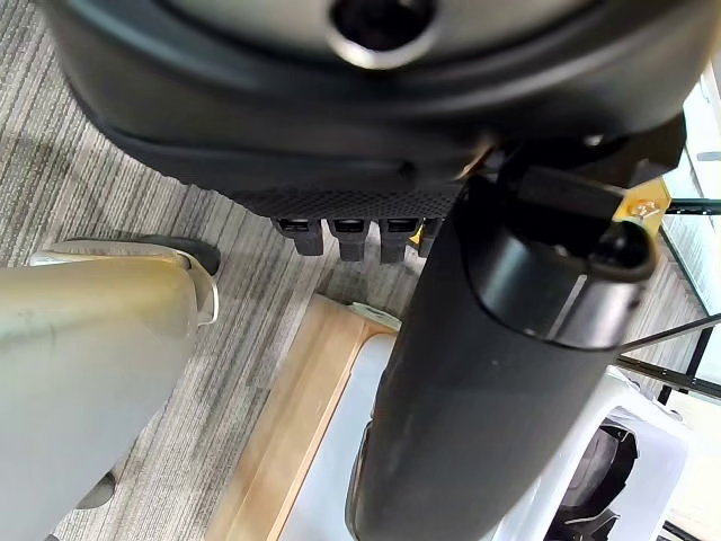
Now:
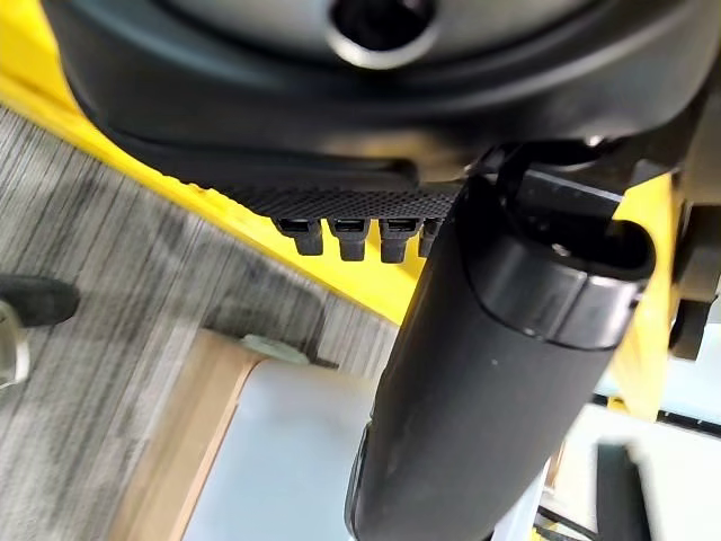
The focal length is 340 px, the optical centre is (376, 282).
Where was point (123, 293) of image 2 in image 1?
[253, 258]
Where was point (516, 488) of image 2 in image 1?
on the gripper
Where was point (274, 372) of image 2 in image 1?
[388, 342]
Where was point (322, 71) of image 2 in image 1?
on the gripper
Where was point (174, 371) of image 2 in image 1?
[292, 331]
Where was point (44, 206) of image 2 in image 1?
hidden
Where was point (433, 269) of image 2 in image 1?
on the gripper
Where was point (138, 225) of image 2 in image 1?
hidden
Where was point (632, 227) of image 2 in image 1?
on the gripper
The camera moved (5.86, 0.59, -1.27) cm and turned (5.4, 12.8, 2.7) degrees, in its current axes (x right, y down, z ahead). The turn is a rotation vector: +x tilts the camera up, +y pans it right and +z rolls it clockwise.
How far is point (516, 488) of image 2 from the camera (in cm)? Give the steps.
In image 1: it moves with the camera, so can't triangulate
Depth by eye: about 9.5 cm
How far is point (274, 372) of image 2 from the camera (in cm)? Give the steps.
In image 1: (388, 342)
Lens distortion: small
With the camera's turn undone = (388, 342) rotated by (-5.4, -12.8, -2.7) degrees = (314, 378)
Disparity in x = 314 - 274 = 40 px
Pixels from centre = 314 - 376 = -62 px
Depth = (focal length * move right - pixels from centre * move ahead) / disparity = (340 * 5.86 - (-62) * (-1.27)) / 40 = (1992.4 - 78.74) / 40 = 1913.66 / 40 = 47.8 cm
